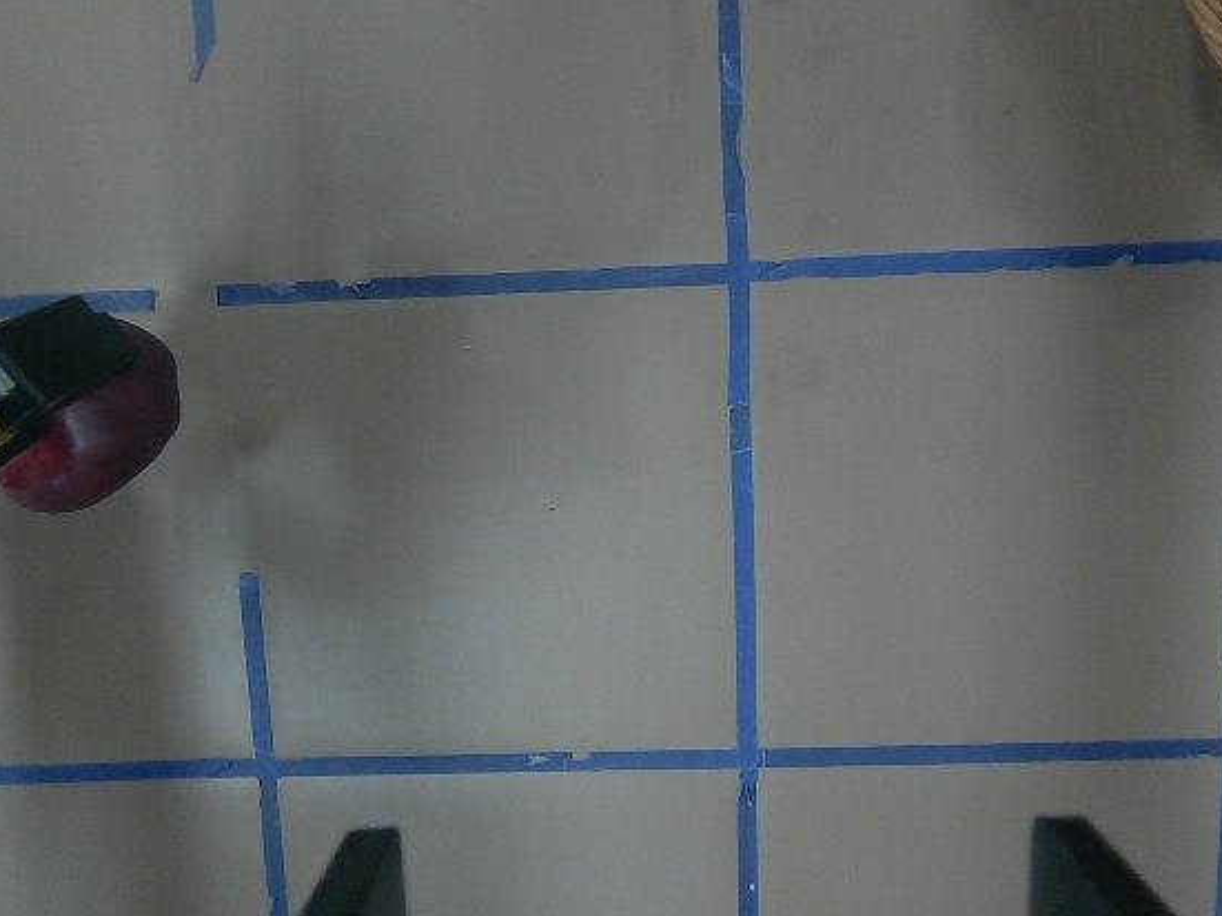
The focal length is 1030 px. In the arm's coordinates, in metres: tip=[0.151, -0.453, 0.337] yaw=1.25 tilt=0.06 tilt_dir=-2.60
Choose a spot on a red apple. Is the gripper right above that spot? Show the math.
Red apple: at (100, 442)
Where the gripper would land: (694, 544)
Error right in the image ≈ -0.227 m
Error up in the image ≈ 0.058 m
Image right, in the arm's axes = (cos(yaw), sin(yaw)) = (cos(1.25), sin(1.25)) = (0.315, 0.949)
Image up, in the arm's axes = (-sin(yaw), cos(yaw)) = (-0.949, 0.315)
Move = error right × image right + error up × image up = -0.227 × (0.315, 0.949) + 0.058 × (-0.949, 0.315) = (-0.127, -0.197) m
Goal = tip + move = (0.151, -0.453) + (-0.127, -0.197) = (0.024, -0.650) m
Distance to move = √((-0.127)² + (-0.197)²) = 0.234 m
Lined up (within 0.02 m)? 0.234 ≥ 0.02, so no
